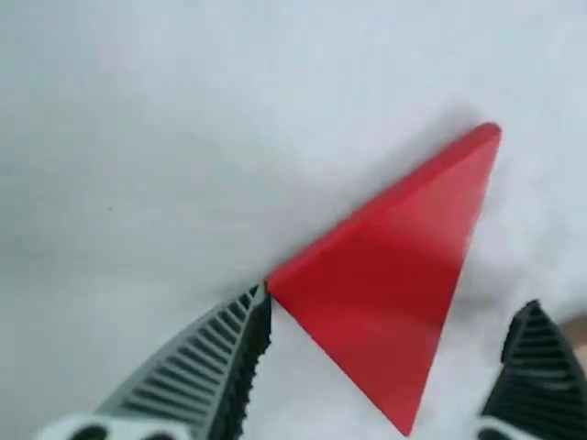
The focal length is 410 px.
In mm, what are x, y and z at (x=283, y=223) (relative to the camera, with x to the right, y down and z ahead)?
(-3, 1, 115)

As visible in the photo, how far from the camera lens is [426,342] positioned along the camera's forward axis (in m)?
0.12

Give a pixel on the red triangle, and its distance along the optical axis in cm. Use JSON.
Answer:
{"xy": [404, 247], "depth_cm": 11.1}

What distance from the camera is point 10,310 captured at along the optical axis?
12.0 centimetres

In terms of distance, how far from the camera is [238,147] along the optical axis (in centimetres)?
10.5

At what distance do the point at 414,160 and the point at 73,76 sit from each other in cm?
8.6

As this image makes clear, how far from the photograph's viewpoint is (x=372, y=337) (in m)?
0.12

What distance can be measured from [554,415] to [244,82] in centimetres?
9.5

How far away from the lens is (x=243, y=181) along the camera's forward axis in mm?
109

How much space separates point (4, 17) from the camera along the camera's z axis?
9.0 cm

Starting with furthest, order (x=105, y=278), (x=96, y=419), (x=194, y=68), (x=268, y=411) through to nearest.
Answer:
(x=268, y=411) > (x=105, y=278) > (x=194, y=68) > (x=96, y=419)

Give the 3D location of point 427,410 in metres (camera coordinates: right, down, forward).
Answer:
(0.048, 0.068, 0.148)

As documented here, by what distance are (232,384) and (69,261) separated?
60 millimetres

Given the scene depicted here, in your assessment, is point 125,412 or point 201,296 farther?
point 201,296

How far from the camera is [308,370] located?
13.7cm

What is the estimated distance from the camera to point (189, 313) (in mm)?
125

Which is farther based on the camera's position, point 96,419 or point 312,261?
point 312,261

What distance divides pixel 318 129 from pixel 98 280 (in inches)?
2.94
